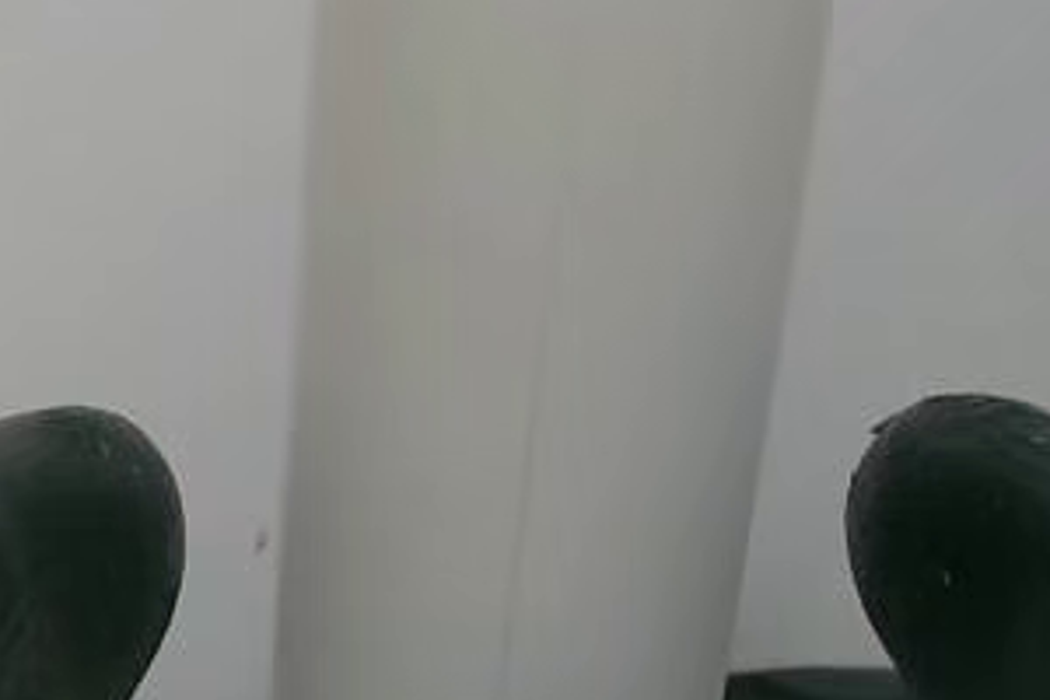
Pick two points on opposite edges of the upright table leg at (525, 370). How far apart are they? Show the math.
Physical span ≈ 3.2 cm
Opposite edges: (298, 353), (773, 390)
Span in the image = √((773 − 298)² + (390 − 353)²) = 476 px
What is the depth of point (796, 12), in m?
0.085
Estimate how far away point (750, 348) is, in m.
0.092
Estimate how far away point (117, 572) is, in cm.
8.6
